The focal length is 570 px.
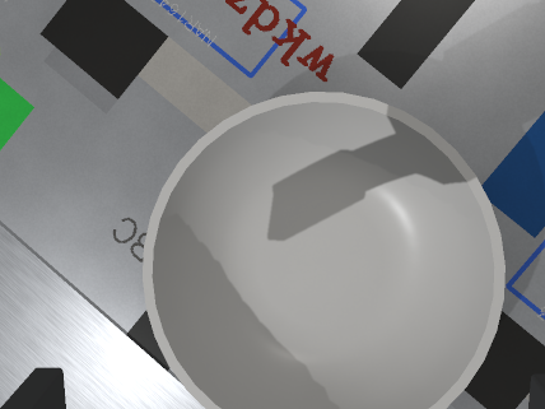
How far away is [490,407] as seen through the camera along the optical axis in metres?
0.186

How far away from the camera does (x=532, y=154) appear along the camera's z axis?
0.184 meters

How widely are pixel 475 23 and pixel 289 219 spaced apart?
89mm

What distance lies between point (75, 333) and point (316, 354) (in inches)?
33.88

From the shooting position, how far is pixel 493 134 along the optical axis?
0.606 ft

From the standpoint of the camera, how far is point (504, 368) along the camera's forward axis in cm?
18.6

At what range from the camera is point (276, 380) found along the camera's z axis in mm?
181

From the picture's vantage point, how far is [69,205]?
0.199m

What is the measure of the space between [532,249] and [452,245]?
0.105 ft

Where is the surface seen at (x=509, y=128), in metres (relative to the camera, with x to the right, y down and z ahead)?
(0.077, -0.025, 0.184)

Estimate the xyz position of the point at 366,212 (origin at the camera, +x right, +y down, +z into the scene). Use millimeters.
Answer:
(31, 2, 185)

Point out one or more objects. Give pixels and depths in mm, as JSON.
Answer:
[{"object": "bowl", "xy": [324, 273], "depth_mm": 187}]

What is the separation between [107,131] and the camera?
197 mm

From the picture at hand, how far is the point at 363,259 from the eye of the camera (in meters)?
0.185
